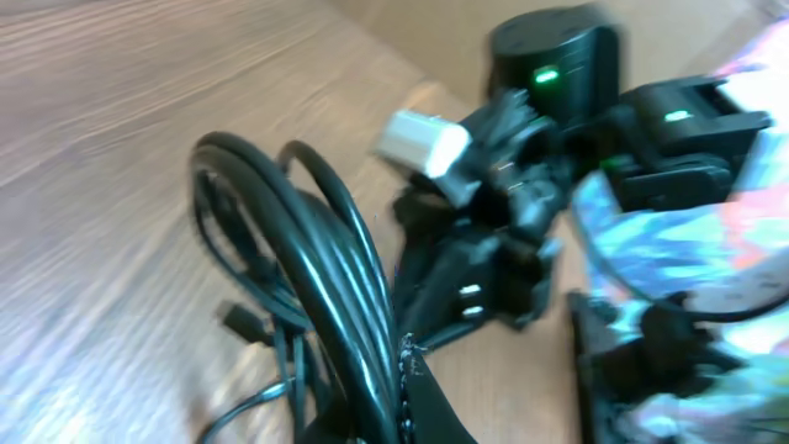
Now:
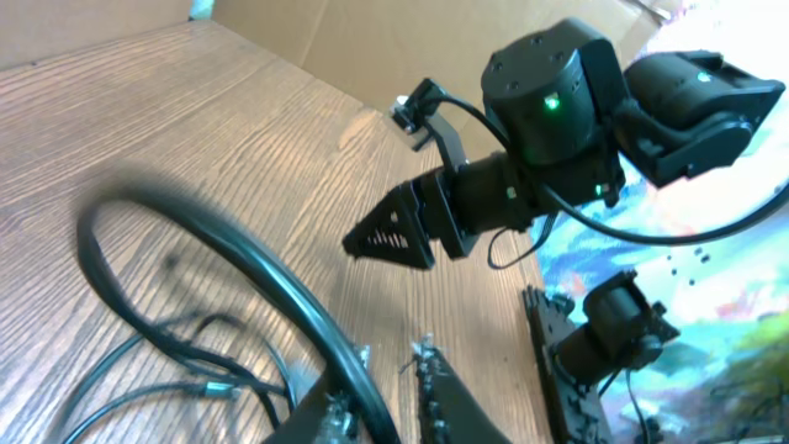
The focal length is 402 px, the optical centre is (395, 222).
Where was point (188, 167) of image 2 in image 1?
[247, 122]
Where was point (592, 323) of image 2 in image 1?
[644, 340]
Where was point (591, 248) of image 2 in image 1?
[642, 255]
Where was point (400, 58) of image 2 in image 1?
[470, 30]
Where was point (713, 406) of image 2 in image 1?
[742, 435]
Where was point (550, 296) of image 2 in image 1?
[596, 302]
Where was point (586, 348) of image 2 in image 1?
[631, 365]
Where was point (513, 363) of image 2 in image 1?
[550, 366]
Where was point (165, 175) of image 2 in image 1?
[226, 128]
